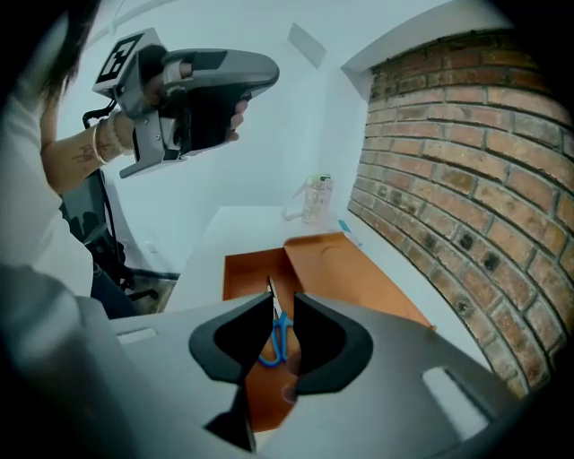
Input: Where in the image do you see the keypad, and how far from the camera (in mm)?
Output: This photo doesn't show any keypad.
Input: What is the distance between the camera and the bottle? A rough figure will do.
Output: 422 millimetres
